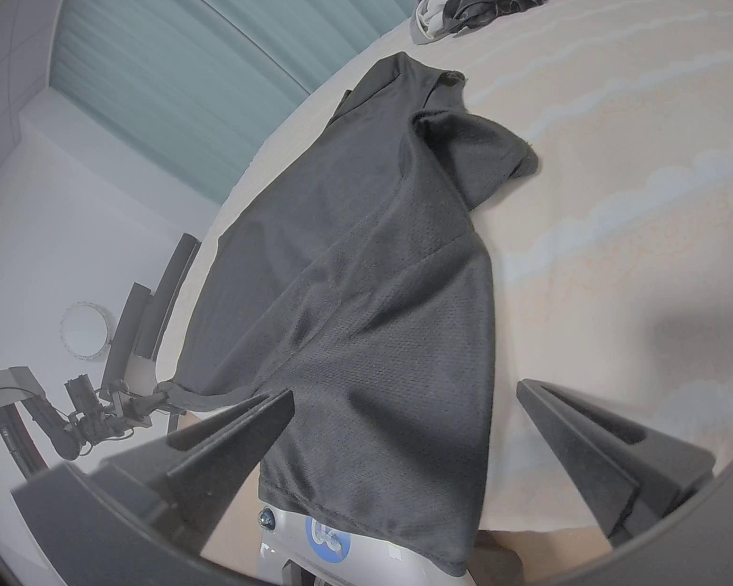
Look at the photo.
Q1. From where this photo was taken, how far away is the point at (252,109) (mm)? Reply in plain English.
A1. Seen from the camera, the point at (252,109) lies at a depth of 1457 mm.

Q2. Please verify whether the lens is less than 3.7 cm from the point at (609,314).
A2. Nope

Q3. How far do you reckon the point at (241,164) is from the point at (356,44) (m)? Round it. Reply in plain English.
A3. The direct distance between the point at (241,164) and the point at (356,44) works out to 1.39 m.

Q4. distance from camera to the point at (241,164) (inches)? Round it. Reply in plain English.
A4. In camera coordinates, the point at (241,164) has a depth of 75 in.

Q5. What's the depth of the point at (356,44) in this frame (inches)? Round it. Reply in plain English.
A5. From the viewpoint of this photo, the point at (356,44) is 41 in away.

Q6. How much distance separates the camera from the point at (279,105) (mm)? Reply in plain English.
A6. The depth of the point at (279,105) is 1424 mm.

